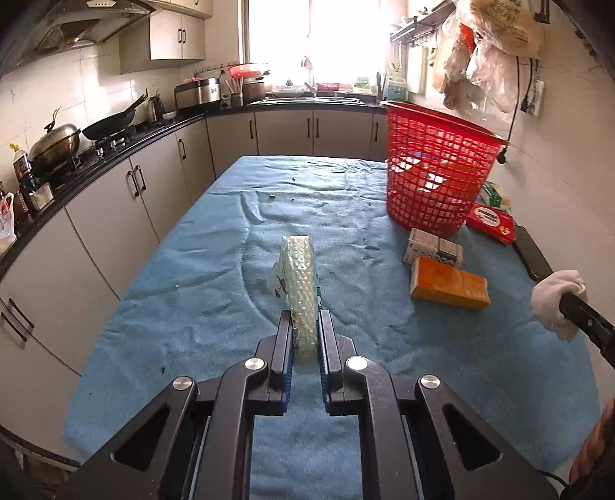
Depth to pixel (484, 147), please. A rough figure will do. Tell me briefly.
It's 207 mm away.

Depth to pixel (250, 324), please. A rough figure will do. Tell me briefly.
It's 222 mm away.

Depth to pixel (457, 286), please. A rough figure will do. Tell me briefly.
It's 228 mm away.

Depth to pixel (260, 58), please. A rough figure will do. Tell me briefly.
It's 1427 mm away.

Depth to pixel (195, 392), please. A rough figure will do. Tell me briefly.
It's 61 mm away.

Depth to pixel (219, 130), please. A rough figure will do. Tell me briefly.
It's 1342 mm away.

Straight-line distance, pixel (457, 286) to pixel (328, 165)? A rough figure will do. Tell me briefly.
About 419 mm, straight-line.

